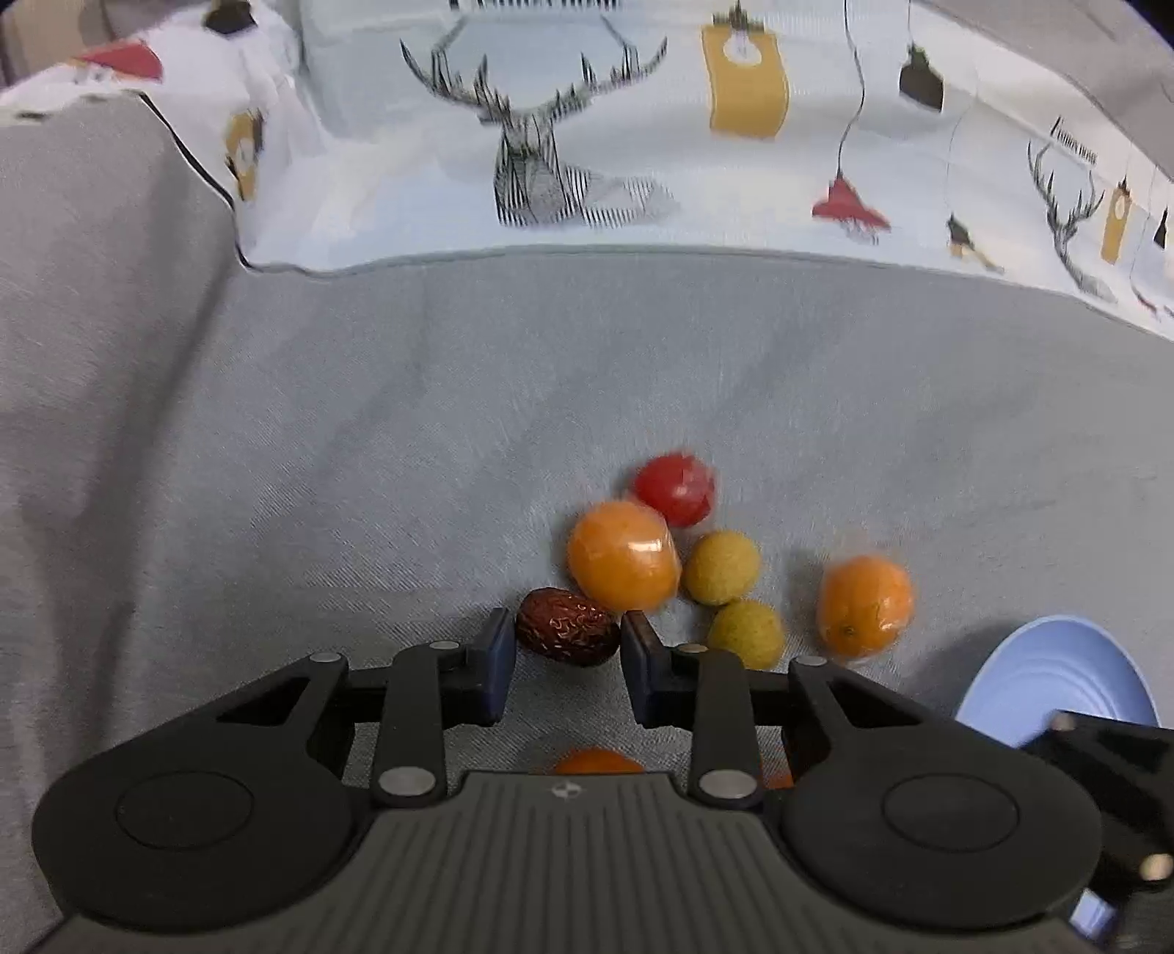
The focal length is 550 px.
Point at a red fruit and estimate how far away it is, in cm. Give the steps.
Pixel: (674, 489)
Opposite edges: (647, 462), (710, 513)
Apparent span = √((710 − 647)² + (513 − 462)²) = 81 px
Physical span ≈ 3.1 cm
Depth = focal length × physical span / apparent span = 550 × 3.1 / 81 = 21.0 cm
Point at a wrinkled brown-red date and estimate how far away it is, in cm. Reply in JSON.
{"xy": [565, 627], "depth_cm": 15.0}
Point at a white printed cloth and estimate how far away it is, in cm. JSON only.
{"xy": [660, 147], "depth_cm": 33.1}
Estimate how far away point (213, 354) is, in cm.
22.9
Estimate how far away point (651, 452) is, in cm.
23.0
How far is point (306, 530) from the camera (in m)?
0.197
